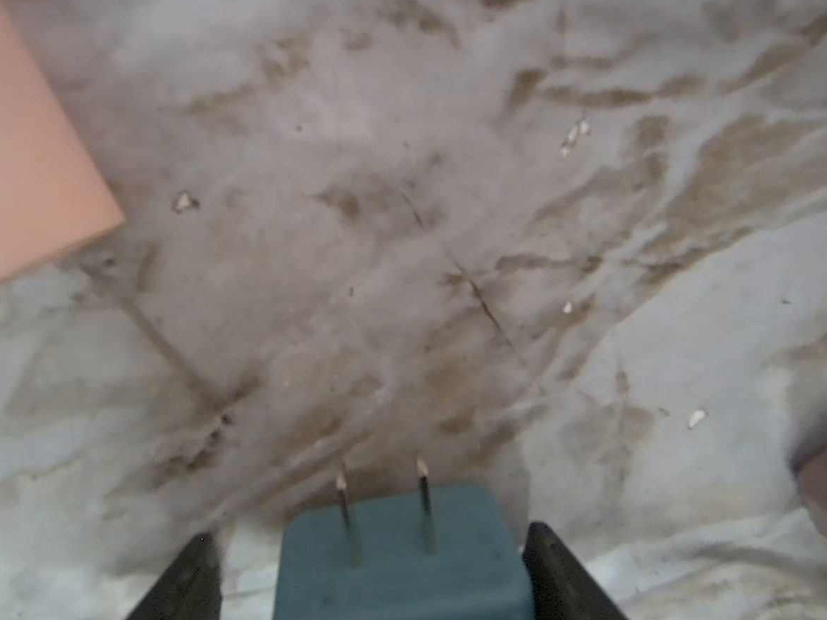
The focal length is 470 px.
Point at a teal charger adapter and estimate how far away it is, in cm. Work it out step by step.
Position in the image: (402, 595)
Endpoints: (278, 576), (528, 576)
Size in the image = 528 - 278 = 250 px
Physical size ≈ 4.0 cm
Depth = focal length · physical size / size in the image = 470 · 4.0 / 250 = 7.5 cm
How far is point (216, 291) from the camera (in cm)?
8.0
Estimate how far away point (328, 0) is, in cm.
6.9
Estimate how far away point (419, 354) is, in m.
0.085
